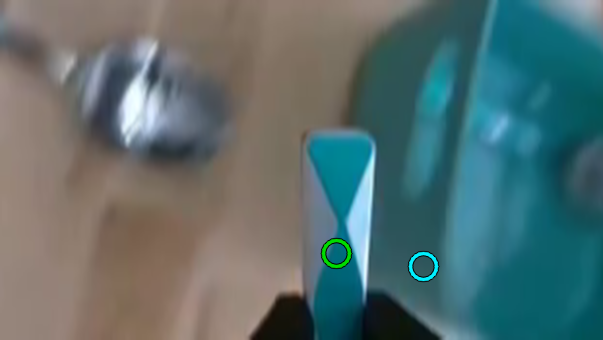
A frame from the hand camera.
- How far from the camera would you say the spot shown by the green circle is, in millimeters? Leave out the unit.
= 93
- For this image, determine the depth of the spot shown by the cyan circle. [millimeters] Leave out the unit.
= 190
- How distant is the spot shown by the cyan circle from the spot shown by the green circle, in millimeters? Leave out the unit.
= 103
